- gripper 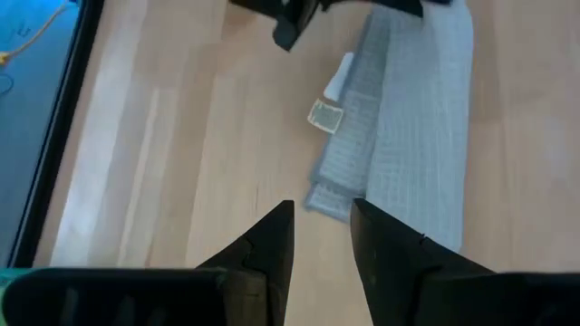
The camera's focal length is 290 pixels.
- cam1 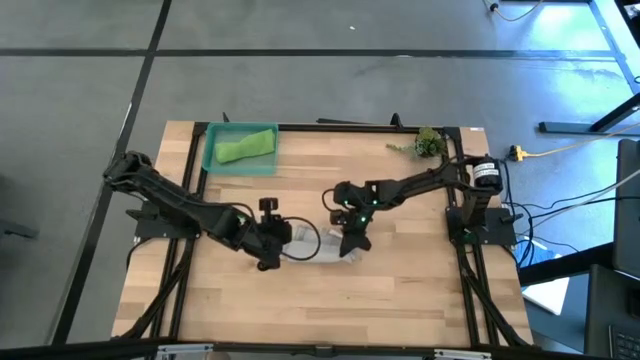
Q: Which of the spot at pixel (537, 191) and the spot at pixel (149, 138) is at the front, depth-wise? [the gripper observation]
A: Looks like the spot at pixel (537, 191).
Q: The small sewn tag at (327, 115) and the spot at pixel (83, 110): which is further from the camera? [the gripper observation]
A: Looks like the spot at pixel (83, 110).
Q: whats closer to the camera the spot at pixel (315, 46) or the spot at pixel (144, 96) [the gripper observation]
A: The spot at pixel (315, 46) is closest.
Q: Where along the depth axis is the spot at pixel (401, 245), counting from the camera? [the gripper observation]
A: The camera is 7.1cm from the spot at pixel (401, 245).
